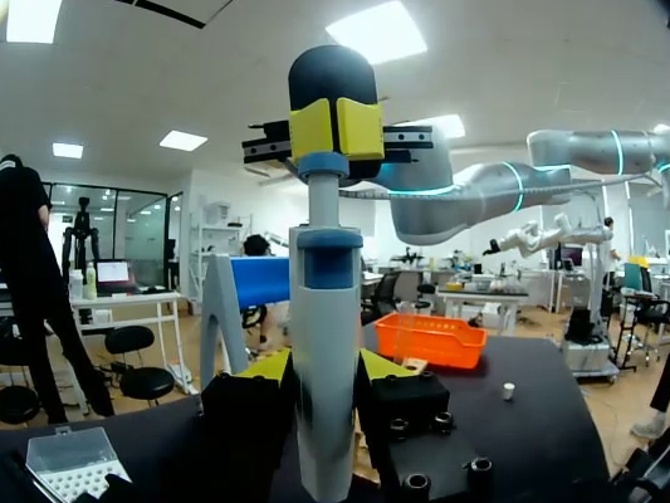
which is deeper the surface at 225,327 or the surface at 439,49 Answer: the surface at 439,49
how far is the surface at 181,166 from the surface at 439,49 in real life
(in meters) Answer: about 4.51 m
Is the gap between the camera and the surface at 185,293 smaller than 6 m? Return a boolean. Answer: true
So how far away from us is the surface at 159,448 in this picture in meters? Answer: about 0.23 m
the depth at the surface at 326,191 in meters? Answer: about 0.10 m
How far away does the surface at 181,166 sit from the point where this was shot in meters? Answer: about 4.18 m
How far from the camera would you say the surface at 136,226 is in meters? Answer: about 4.47 m
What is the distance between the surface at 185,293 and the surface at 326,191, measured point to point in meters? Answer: about 5.11 m
